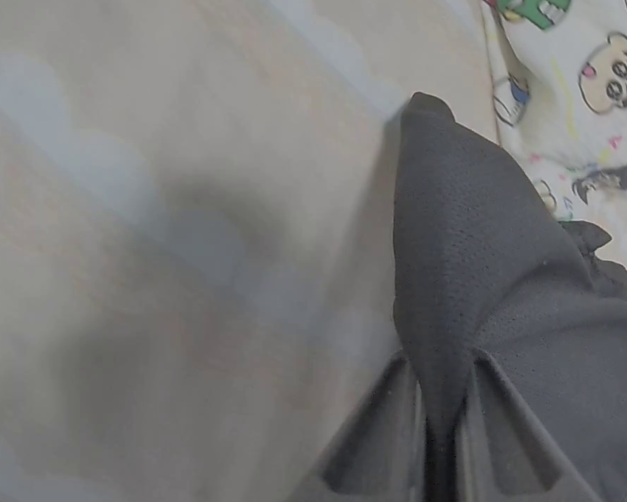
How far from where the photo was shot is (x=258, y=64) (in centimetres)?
10.4

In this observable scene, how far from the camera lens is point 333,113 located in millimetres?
116

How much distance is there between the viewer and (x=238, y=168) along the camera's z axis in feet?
0.340

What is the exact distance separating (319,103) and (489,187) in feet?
0.204

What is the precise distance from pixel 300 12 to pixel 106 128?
0.232 ft

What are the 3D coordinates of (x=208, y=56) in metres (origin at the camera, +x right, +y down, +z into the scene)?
(-0.033, -0.053, 0.098)

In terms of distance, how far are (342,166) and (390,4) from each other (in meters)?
0.073

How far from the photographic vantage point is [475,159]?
10.7 centimetres

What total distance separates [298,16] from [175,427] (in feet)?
0.416

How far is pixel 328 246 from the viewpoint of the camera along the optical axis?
0.382ft

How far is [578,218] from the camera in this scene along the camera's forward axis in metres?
0.166

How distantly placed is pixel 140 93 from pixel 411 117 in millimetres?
84

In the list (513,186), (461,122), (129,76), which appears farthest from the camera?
(461,122)

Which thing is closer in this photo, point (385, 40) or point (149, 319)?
point (149, 319)

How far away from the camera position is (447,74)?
13.8cm

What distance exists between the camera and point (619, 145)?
0.138m

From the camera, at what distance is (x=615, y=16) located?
4.53 inches

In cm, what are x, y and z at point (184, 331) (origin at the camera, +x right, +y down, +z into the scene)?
(-3.4, 2.1, 9.9)

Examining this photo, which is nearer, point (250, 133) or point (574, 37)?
point (250, 133)

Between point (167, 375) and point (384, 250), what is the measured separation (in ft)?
0.250

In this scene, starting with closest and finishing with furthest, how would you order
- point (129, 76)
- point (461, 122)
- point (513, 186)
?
point (129, 76), point (513, 186), point (461, 122)

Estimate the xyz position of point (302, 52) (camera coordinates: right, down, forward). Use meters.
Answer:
(-0.007, -0.063, 0.110)

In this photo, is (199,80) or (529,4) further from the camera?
(529,4)
